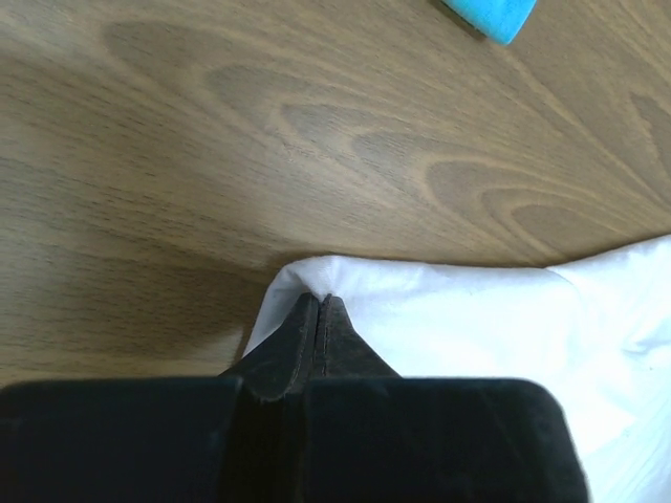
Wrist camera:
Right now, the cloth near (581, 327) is 17.2 cm from the gripper tips.
